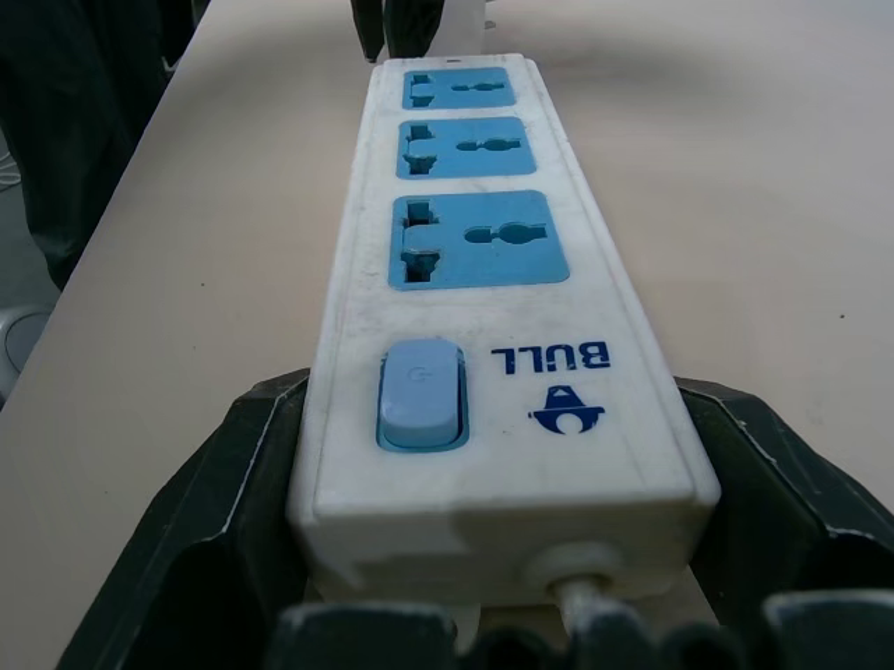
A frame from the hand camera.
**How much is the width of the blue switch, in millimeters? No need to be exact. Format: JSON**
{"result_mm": 11}

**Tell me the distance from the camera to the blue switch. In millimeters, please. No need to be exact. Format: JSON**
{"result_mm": 74}

